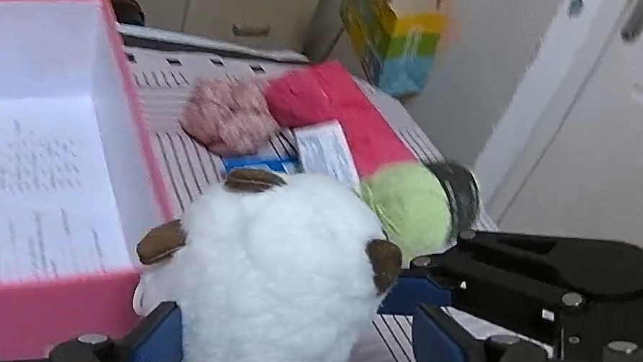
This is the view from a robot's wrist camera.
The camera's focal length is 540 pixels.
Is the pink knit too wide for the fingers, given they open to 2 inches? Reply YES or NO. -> YES
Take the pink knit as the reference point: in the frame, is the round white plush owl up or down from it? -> down
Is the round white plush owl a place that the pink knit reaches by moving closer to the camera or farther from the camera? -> closer
